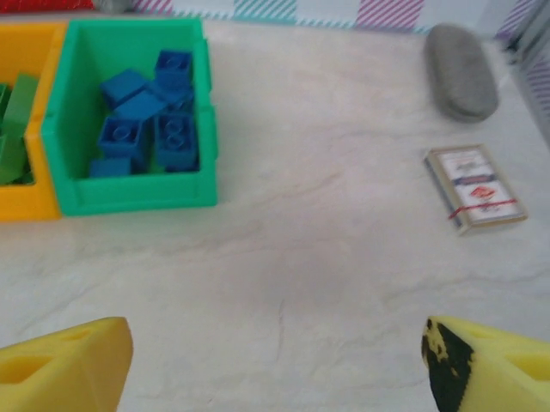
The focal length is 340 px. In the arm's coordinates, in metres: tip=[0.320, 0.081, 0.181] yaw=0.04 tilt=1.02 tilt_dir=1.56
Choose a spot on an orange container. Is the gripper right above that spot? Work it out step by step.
Orange container: at (29, 46)
Where the gripper would land: (257, 385)
Offset right in the picture ≈ -0.218 m
Offset up in the picture ≈ 0.273 m
Picture right, in the arm's axes = (cos(yaw), sin(yaw)) = (cos(0.04), sin(0.04)) = (0.999, 0.040)
Picture up, in the arm's axes = (-sin(yaw), cos(yaw)) = (-0.040, 0.999)
Move = offset right × picture right + offset up × picture up = -0.218 × (0.999, 0.040) + 0.273 × (-0.040, 0.999) = (-0.229, 0.264) m
New position = tip + move = (0.320, 0.081) + (-0.229, 0.264) = (0.091, 0.345) m
Length of the move = √((-0.229)² + 0.264²) = 0.349 m
Lined up (within 0.02 m)? 0.349 ≥ 0.02, so no
